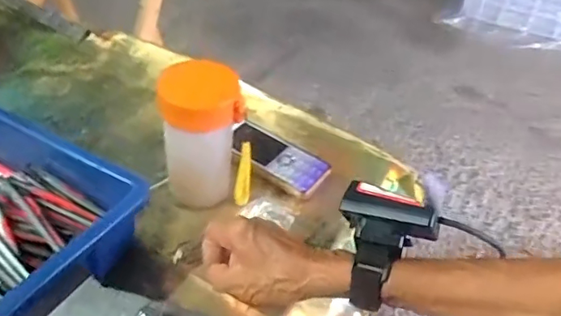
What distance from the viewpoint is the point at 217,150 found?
48.2cm

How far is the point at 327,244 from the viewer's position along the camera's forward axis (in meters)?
0.516

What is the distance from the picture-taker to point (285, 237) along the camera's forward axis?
415 millimetres

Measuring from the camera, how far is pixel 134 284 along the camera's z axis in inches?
17.32

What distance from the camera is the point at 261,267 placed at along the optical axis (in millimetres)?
401

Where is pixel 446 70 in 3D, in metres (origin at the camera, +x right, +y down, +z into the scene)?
(0.570, -0.299, 1.828)

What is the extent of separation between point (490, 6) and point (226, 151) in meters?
1.844

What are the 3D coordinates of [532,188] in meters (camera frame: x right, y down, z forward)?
(0.665, 0.080, 1.406)

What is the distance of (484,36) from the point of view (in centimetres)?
203.3

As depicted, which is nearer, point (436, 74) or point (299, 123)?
point (299, 123)

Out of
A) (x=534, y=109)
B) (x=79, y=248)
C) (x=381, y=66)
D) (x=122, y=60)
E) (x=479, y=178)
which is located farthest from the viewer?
(x=381, y=66)

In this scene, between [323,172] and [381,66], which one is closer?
[323,172]

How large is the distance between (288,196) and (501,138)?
3.899 feet

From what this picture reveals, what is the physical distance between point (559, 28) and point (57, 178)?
6.699ft

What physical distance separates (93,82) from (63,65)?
61 millimetres

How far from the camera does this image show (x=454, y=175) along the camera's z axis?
142.2cm

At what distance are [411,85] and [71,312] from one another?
151.6 centimetres

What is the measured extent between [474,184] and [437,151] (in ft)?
0.456

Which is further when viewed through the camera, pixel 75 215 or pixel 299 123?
pixel 299 123

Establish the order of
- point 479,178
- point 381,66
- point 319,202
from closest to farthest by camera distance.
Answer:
point 319,202
point 479,178
point 381,66

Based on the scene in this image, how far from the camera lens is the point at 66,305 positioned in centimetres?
37.0

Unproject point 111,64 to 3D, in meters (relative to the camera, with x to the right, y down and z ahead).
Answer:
(-0.217, -0.120, 0.684)

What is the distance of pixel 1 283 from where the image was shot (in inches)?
15.00
